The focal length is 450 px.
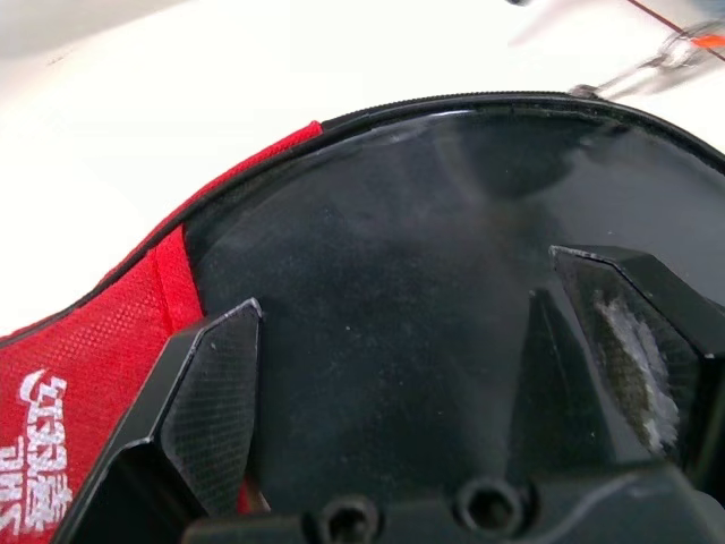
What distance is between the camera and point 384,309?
0.331ft

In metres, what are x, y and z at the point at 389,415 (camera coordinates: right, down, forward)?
(0.007, 0.029, 0.091)

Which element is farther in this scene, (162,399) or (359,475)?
(359,475)

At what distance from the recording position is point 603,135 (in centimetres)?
11.8

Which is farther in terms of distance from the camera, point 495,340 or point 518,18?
point 518,18

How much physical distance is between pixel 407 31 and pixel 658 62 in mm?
95

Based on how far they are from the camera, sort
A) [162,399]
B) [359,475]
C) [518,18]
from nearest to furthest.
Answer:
1. [162,399]
2. [359,475]
3. [518,18]

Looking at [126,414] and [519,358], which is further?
[519,358]

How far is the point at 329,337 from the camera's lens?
0.323 ft

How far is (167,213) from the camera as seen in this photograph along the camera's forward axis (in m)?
0.130

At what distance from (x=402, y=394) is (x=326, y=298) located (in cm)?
2.7

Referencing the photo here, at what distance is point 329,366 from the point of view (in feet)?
0.314

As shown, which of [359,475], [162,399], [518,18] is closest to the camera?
[162,399]

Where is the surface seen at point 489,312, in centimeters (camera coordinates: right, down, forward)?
(3.0, 0.9, 10.0)

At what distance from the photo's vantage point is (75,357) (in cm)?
9.1

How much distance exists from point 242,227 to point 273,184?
1.4cm

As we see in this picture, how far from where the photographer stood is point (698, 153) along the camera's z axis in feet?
0.382

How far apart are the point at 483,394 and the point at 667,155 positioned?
0.080 m

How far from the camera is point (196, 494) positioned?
6.1 cm

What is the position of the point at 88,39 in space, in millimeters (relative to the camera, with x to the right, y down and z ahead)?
(-99, -86, 163)

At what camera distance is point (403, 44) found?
16.8 cm

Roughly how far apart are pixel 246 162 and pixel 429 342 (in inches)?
2.50

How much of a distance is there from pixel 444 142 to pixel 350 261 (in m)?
0.043
